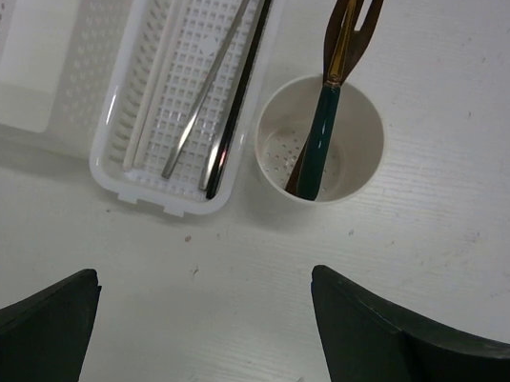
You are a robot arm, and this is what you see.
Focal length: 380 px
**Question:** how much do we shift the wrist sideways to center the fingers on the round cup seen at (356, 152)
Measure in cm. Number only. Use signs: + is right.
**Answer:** 10.0

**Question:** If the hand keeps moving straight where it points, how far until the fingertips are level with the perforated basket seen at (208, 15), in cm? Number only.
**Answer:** 24.4

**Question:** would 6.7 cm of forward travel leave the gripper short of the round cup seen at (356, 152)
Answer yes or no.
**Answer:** yes

